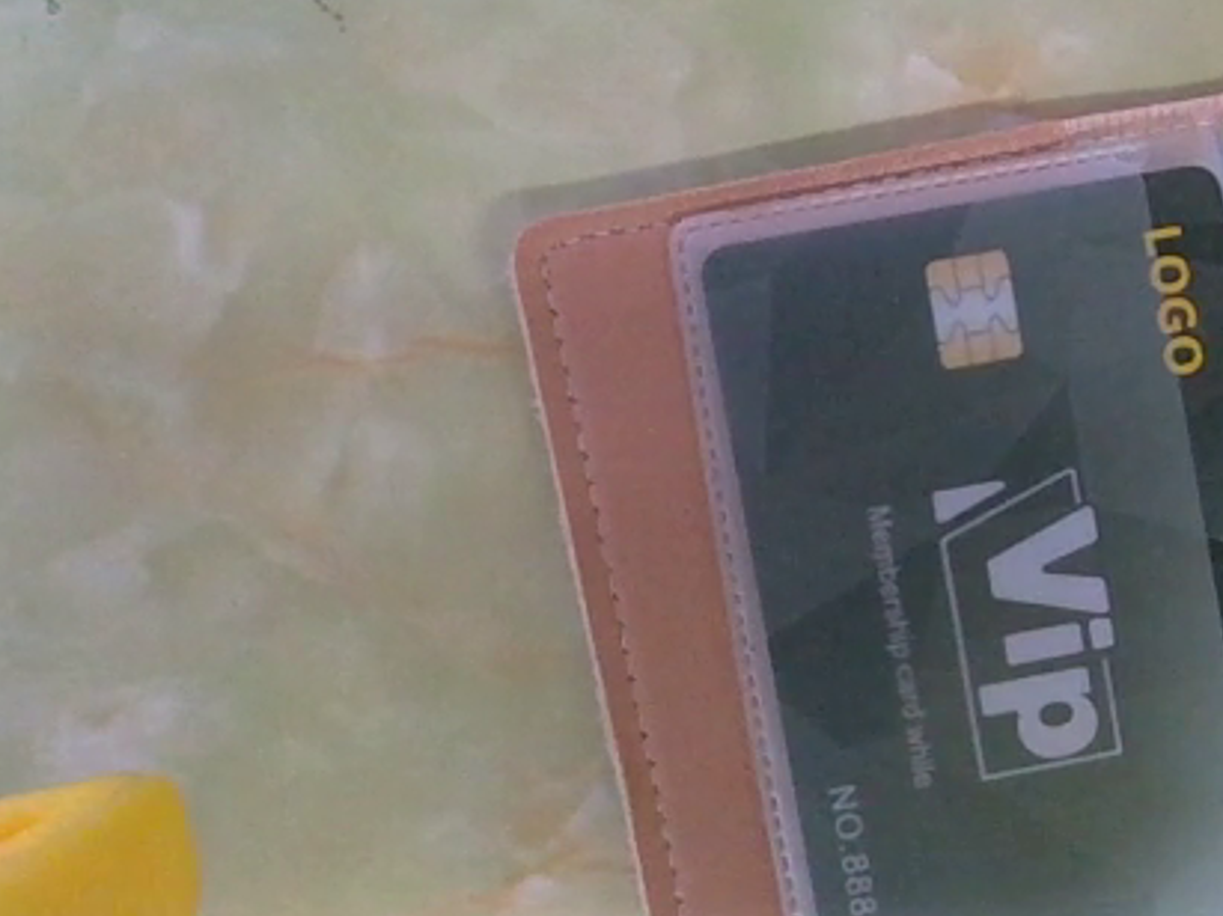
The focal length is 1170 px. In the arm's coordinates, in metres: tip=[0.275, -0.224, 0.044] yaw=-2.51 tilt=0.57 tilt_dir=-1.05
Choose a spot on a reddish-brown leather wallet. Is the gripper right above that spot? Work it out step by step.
Reddish-brown leather wallet: at (602, 670)
Going straight down, the gripper lands at: (752, 699)
Gap right in the image: about -0.015 m
Gap up in the image: about 0.003 m
Image right, in the arm's axes = (cos(yaw), sin(yaw)) = (cos(-2.51), sin(-2.51)) = (-0.807, -0.590)
Image up, in the arm's axes = (-sin(yaw), cos(yaw)) = (0.590, -0.807)
Move = gap right * image right + gap up * image up = -0.015 * (-0.807, -0.590) + 0.003 * (0.590, -0.807) = (0.014, 0.006) m
Target = tip + move = (0.275, -0.224) + (0.014, 0.006) = (0.289, -0.218) m
Length of the move = sqrt(0.014^2 + 0.006^2) = 0.015 m
Lined up (within 0.02 m)? 0.015 < 0.02, so yes
